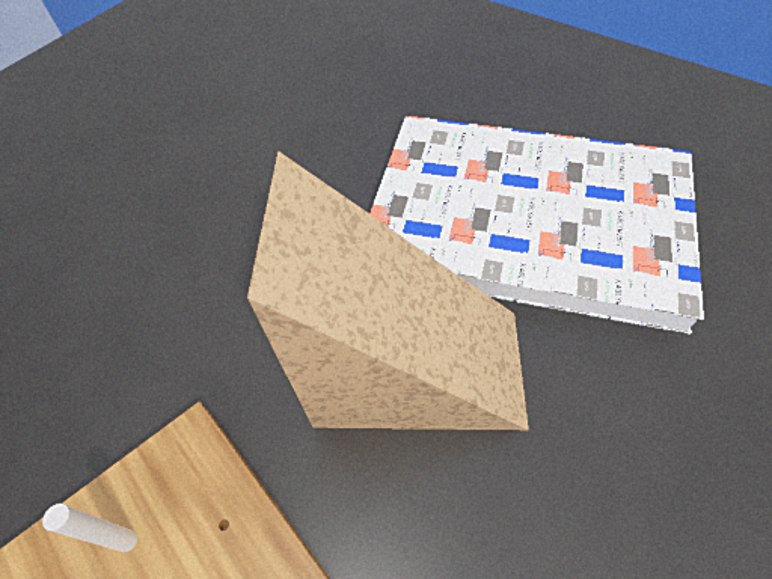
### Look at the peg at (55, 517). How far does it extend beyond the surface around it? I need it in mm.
61 mm

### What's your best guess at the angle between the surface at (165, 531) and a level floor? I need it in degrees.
0°

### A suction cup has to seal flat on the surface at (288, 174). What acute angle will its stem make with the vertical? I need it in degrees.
48°

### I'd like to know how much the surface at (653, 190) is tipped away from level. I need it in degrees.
0°

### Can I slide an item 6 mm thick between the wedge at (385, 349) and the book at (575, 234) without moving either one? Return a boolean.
true

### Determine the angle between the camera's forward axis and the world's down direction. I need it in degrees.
34°

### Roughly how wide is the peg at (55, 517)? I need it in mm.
10 mm

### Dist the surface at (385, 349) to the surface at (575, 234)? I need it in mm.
186 mm

